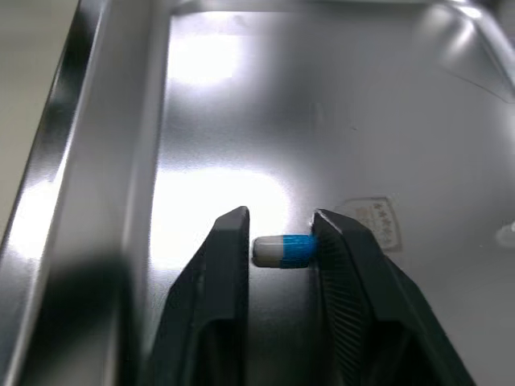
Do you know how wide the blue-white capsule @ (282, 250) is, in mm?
10 millimetres
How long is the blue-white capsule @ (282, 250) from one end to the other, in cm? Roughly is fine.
2 centimetres
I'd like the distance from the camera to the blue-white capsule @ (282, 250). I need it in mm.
97 millimetres
